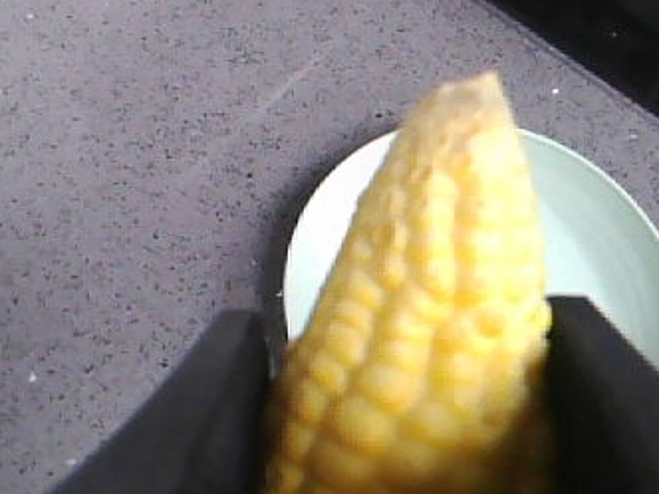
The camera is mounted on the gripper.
### Depth reading at pixel (594, 284) in centimetres?
Roughly 50.4cm.

### What's the depth of pixel (118, 362) in this frame in centimetres?
Roughly 46.7cm.

### is pixel (36, 235) behind pixel (588, 44) depth-wise
No.

### Which lies at the greater depth: pixel (278, 235) or pixel (318, 447)?
Pixel (278, 235).

### What is the distance between the camera and pixel (205, 477) in centimetres?
Roughly 8.5cm.

